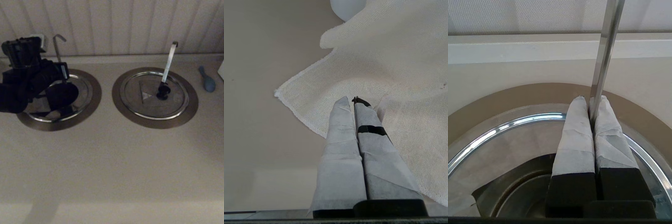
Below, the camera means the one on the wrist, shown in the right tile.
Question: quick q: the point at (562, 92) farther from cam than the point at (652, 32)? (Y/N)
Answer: N

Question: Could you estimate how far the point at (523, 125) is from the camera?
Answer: 191 millimetres

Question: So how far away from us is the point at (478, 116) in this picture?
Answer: 193 millimetres

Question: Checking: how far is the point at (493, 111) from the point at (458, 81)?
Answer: 55 millimetres

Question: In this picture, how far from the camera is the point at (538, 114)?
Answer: 195 millimetres

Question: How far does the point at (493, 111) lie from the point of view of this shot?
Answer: 197 millimetres

